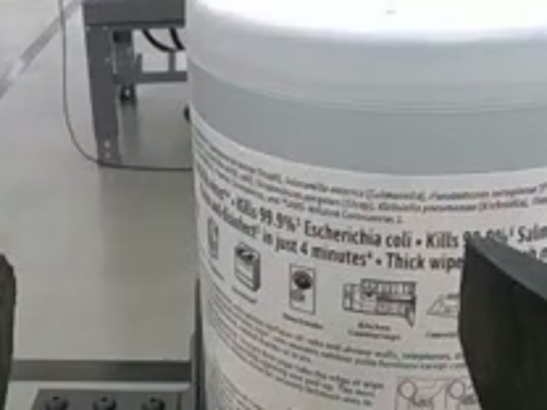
Of the surface at 111,342 and the white bottle at 408,243, nearest the camera position is the white bottle at 408,243.
The range from the camera to the surface at 395,9 is 169 millimeters.
From the white bottle at 408,243 to the surface at 395,9 it is 47 millimeters.
The surface at 353,398 has a depth from the camera of 198 millimeters.
The camera depth at the surface at 356,332 is 191 millimeters.
Relative to the camera, the surface at 537,159 sits at a depth of 174 millimeters.
Looking through the camera, the surface at 340,201 is about 178 millimeters away.
